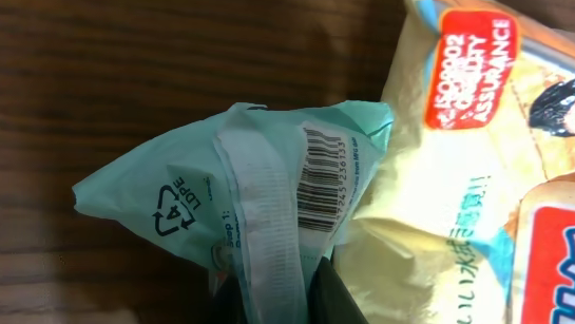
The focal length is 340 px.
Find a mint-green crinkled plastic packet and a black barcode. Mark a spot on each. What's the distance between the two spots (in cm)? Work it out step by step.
Mint-green crinkled plastic packet: pixel (237, 189), depth ≈ 7.1 cm
Black barcode: pixel (320, 177), depth ≈ 8.0 cm
Difference across the image ≈ 1.8 cm
Depth difference = 8.0 - 7.1 = 0.9 cm
Distance = √(difference across the image² + depth difference²) = √(1.8² + 0.9²) = 2.0 cm
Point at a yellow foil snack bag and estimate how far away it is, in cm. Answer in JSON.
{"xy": [496, 93], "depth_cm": 8.8}
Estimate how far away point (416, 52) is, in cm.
9.2
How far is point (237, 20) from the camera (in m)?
0.108
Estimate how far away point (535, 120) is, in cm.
8.9
